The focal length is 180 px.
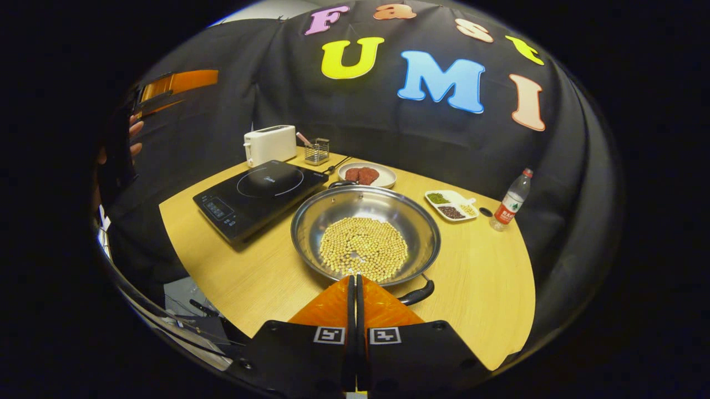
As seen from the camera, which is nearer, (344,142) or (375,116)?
(375,116)

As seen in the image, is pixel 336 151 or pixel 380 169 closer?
pixel 380 169

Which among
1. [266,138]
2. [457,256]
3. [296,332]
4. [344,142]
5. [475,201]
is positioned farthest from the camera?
[344,142]

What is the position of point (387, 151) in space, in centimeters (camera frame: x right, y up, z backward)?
(14.1, 27.1, -77.3)

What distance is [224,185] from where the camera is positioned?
422 millimetres

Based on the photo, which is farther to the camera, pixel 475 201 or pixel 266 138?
pixel 266 138

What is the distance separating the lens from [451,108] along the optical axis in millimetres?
542

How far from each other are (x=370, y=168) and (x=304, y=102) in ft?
1.863

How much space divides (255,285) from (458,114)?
859 mm

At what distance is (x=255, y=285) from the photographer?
0.239 metres

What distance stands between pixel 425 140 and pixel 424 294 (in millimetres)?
674

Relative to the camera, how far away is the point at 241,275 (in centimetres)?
25.0

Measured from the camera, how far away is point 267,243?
329 millimetres

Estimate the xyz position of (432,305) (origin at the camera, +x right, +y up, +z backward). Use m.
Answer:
(0.129, -0.197, -0.237)

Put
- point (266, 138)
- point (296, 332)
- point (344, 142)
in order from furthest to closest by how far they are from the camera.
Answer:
point (344, 142)
point (266, 138)
point (296, 332)

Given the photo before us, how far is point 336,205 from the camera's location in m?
0.404

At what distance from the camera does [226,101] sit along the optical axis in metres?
0.758

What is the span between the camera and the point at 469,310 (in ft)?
0.710

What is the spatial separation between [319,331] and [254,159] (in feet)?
2.364

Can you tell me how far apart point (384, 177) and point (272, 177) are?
0.394m

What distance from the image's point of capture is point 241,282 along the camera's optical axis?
0.236m

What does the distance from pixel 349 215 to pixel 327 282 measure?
19.0cm

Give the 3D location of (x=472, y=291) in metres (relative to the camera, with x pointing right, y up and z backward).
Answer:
(0.226, -0.195, -0.254)
